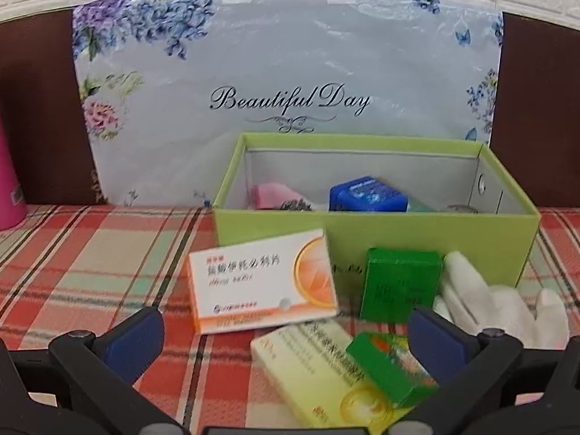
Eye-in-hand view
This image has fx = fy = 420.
Q1. Which side of the white glove, left or right from the camera's view, can a gripper come in from sideways with no risk of bumping the small green packet at pixel 390,367?
A1. Right

Q2. To get the small green packet at pixel 390,367 out of the picture by the shortest sideways route, do I slide it right or left?
A2. Right

Q3. Hit the green box at pixel 405,230 from its left side, as seen in the image: would it move toward the picture's middle?
A3. No

Q4. Which way should the white glove be pushed to move it toward the nearest side edge of the photo, left or right?
A4. Right

